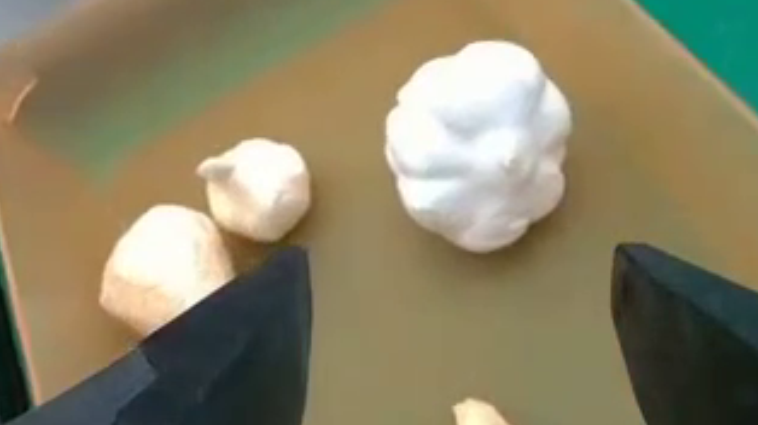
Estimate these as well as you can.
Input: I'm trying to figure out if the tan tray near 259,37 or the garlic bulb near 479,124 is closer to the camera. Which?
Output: The garlic bulb
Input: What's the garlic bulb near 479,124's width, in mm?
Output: Approx. 56 millimeters
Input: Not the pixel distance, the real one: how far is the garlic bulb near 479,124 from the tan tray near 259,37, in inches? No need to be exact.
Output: Approx. 5 inches
